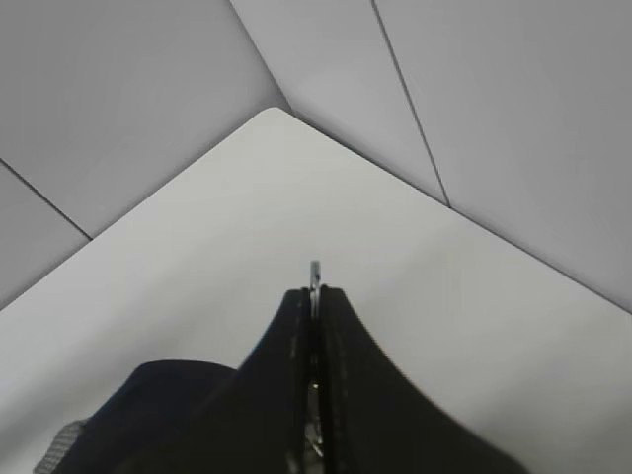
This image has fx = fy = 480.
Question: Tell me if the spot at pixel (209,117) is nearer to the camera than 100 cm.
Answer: yes

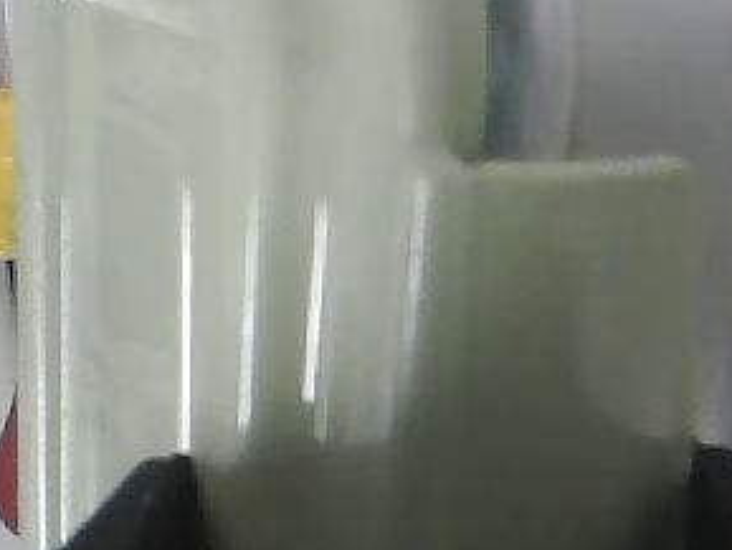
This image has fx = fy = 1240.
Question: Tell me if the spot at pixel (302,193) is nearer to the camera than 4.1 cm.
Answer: no

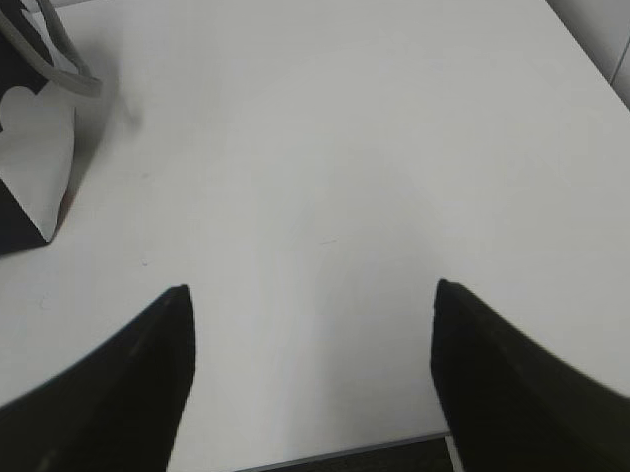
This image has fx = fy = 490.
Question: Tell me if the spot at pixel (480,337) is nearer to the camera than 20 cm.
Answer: yes

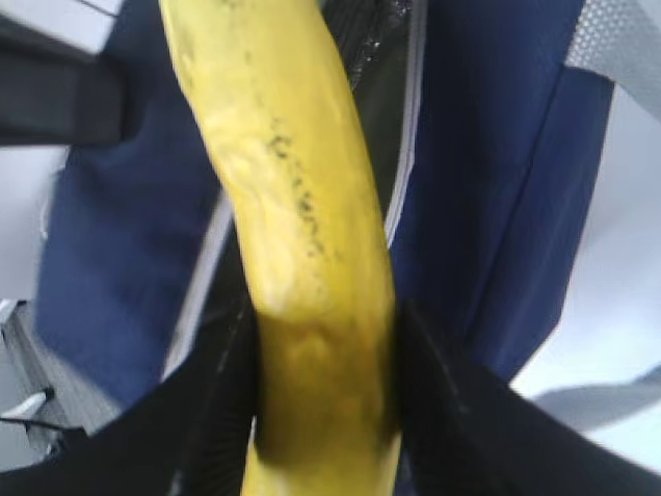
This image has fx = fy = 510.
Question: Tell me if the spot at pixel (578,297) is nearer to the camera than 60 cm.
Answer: yes

